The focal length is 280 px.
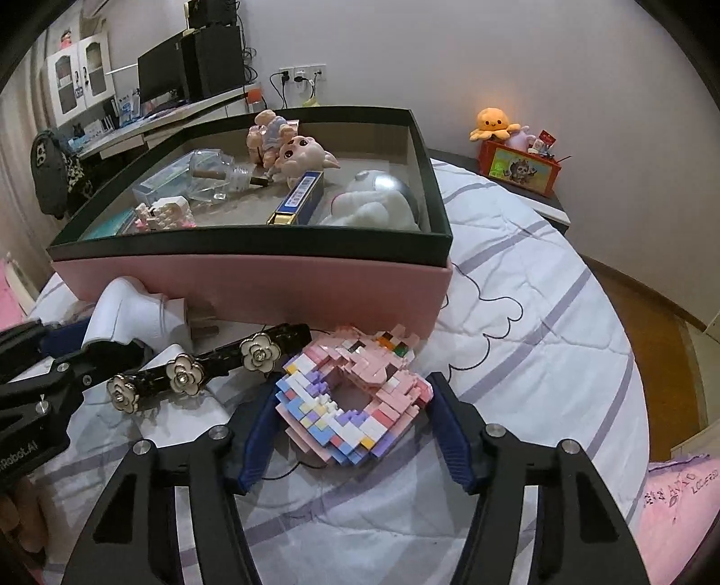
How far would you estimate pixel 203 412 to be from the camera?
8.8 cm

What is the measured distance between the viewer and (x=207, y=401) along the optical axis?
0.299 ft

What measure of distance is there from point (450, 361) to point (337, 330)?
0.055m

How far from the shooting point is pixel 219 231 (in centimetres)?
9.4

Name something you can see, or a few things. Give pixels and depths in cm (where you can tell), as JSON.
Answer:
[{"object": "white charger plug", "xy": [198, 322], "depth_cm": 12.9}, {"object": "red box", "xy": [518, 162], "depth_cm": 87.4}, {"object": "monitor", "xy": [180, 80]}, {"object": "striped white bedsheet", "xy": [518, 360], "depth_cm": 12.1}]

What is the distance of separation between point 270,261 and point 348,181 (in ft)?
0.526

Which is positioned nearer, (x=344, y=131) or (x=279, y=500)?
(x=279, y=500)

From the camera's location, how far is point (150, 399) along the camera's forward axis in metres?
0.087

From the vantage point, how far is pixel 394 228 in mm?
112

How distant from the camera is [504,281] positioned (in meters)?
0.156

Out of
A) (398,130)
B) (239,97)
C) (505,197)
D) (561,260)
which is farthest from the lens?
(239,97)

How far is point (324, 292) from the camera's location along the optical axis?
4.36 inches

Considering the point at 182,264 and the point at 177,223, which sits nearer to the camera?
the point at 182,264

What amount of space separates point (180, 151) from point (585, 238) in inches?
67.62

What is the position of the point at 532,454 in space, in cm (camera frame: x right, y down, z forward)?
(5.2, 4.8, 6.1)

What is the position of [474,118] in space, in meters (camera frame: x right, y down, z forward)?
(0.507, -0.777, 0.981)

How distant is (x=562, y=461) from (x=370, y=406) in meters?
0.066

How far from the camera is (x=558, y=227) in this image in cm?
85.1
